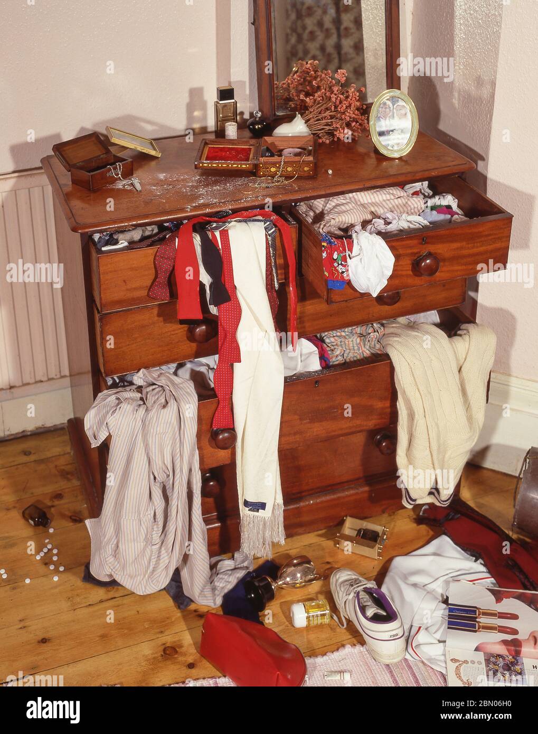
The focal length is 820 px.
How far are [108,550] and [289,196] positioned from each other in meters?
1.00

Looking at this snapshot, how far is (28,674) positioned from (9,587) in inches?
12.4

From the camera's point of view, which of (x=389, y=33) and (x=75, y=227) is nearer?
(x=75, y=227)

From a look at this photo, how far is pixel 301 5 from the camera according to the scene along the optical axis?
89.2 inches

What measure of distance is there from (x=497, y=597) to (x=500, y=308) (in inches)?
35.5

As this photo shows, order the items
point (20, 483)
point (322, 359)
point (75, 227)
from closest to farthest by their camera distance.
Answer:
point (75, 227)
point (322, 359)
point (20, 483)

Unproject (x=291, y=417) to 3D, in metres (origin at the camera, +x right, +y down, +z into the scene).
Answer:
(0.06, 0.14, 2.18)

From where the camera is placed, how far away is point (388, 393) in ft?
7.34

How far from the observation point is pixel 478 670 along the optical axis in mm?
1993

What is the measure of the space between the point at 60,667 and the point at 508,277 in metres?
1.69

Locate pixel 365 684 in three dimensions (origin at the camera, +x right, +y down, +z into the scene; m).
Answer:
(0.24, 0.78, 2.01)

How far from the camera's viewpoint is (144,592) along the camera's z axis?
2.10 metres

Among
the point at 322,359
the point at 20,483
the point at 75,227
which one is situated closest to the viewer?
the point at 75,227

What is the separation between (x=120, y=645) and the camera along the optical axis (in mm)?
2092

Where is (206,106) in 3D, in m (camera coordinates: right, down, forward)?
(-0.19, -0.78, 2.47)

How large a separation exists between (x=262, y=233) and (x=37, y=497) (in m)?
1.20

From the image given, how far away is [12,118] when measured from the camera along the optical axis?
7.61ft

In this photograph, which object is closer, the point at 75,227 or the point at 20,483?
the point at 75,227

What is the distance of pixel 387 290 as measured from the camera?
2043 mm

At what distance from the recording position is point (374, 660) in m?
2.06

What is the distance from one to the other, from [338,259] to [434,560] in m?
0.94

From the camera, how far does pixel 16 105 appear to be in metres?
2.30

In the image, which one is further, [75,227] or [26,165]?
[26,165]
